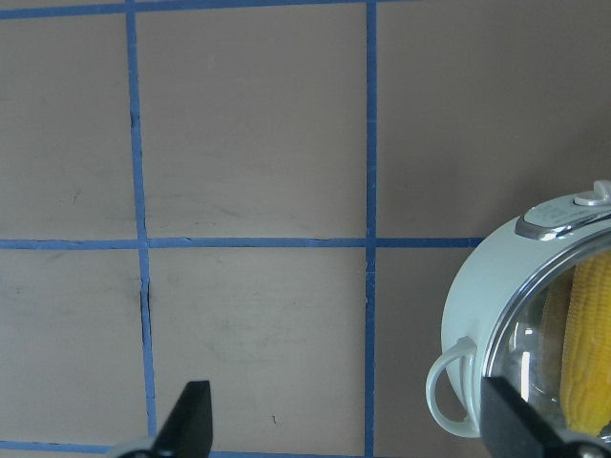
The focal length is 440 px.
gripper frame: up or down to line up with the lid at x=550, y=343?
down
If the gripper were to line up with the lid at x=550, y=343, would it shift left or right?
right
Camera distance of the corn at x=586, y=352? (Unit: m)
0.358 metres
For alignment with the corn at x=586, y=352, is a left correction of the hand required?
no
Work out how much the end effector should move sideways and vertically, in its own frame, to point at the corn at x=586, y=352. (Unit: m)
0.214 metres right; 0.063 metres down
